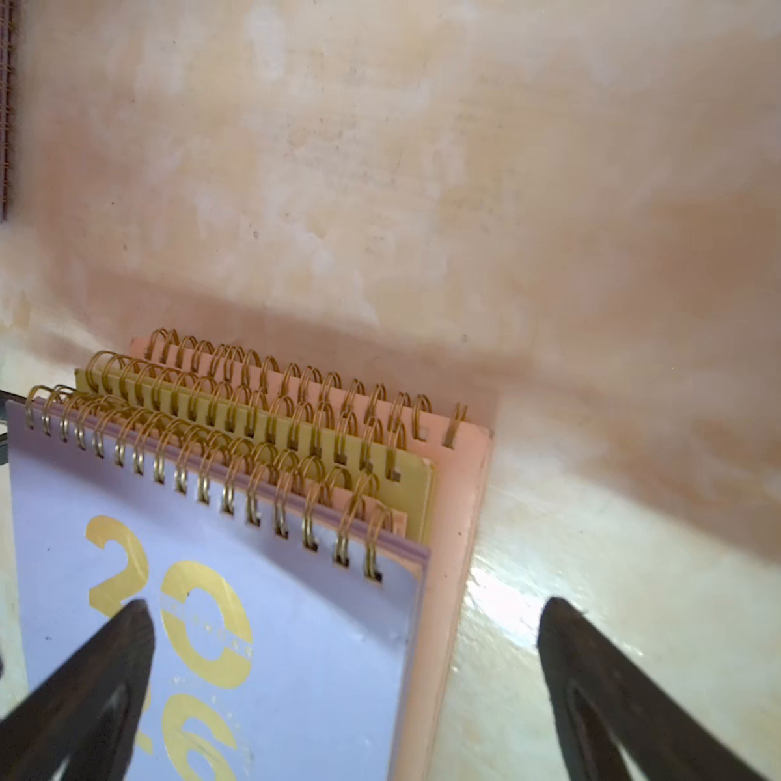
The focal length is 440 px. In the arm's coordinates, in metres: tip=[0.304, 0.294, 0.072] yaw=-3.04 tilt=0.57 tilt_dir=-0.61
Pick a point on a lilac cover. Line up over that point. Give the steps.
Lilac cover: pixel (310, 717)
Spot straight below the gripper: (361, 603)
Error right in the picture ≈ -0.016 m
Error up in the picture ≈ -0.037 m
Picture right, in the arm's axes = (cos(yaw), sin(yaw)) = (cos(-3.04), sin(-3.04)) = (-0.995, -0.101)
Picture up, in the arm's axes = (-sin(yaw), cos(yaw)) = (0.101, -0.995)
Move = error right · picture right + error up · picture up = -0.016 · (-0.995, -0.101) + (-0.037) · (0.101, -0.995) = (0.012, 0.038) m
New position = tip + move = (0.304, 0.294) + (0.012, 0.038) = (0.316, 0.332) m
Distance to move = √(0.012² + 0.038²) = 0.040 m
Lined up to begin with (within 0.02 m)? 0.040 ≥ 0.02, so no
